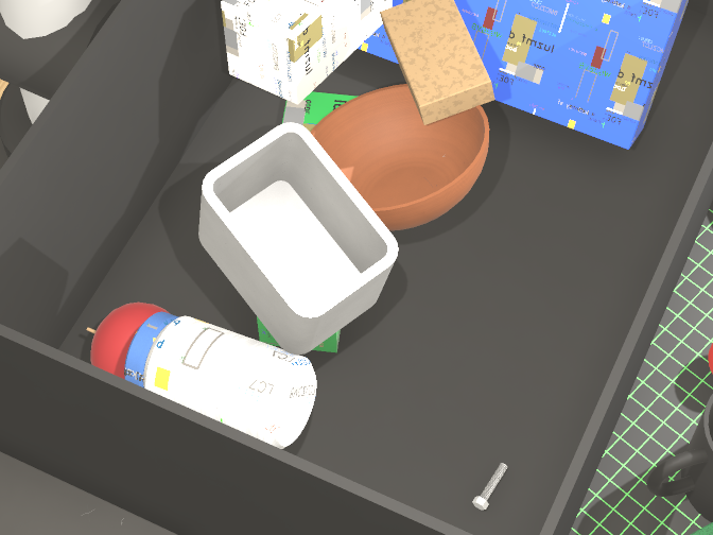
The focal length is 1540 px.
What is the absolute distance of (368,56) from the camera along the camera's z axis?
4.195ft

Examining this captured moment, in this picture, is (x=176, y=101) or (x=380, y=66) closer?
(x=176, y=101)

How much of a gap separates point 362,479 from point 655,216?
31.6cm

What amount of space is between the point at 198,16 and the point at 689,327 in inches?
17.02

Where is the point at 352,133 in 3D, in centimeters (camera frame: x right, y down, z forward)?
(-0.3, -9.7, 111.1)

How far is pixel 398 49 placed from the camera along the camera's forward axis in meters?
1.081

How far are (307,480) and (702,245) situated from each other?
1.496 feet

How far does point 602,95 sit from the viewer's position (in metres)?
1.188

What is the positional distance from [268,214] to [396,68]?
287mm

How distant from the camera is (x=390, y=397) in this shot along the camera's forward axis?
44.11 inches

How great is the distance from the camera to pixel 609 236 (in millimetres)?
1189

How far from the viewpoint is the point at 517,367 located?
1.132 meters

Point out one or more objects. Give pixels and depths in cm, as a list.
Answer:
- box (437,57): 107.0 cm
- bowl (404,154): 111.3 cm
- jar (224,376): 99.3 cm

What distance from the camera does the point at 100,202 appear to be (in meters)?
1.110

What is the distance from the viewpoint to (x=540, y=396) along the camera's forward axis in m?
1.120

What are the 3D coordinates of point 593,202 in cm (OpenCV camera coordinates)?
(18.5, -5.1, 120.5)

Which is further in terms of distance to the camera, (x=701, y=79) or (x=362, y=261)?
(x=701, y=79)

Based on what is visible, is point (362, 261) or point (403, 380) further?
point (403, 380)
